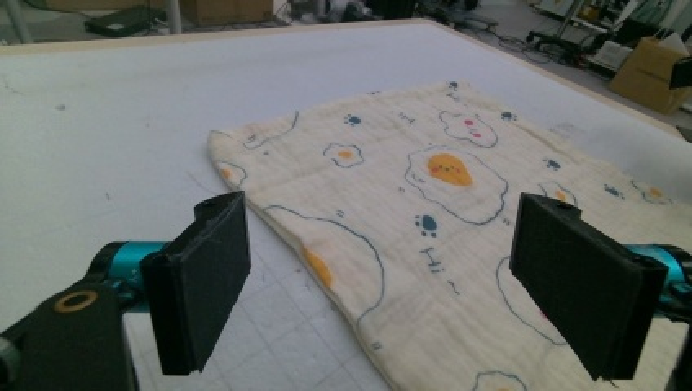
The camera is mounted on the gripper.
Check which of the surface at (441, 284) and the surface at (279, 25) is farther from the camera.
Answer: I think the surface at (279, 25).
Check if the surface at (191, 95) is closer to camera than the surface at (154, 171). Yes or no?
Answer: no
Give me the range from the camera to the surface at (154, 360). Give it in metres.
Answer: Looks like 0.128 m.
Is the surface at (439, 246) more distant from the camera than 0.41 m? Yes or no?
Answer: no
what is distance of the surface at (385, 124) to the camera
Give it in metres.
Answer: Its depth is about 0.300 m.
I'm wondering how far the surface at (439, 246) is from the surface at (191, 95). Give it in metres.
Answer: 0.218 m or so.
How much is the distance from the surface at (385, 124) to the surface at (154, 360)? Give it in metres.
Answer: Best guess: 0.234 m.
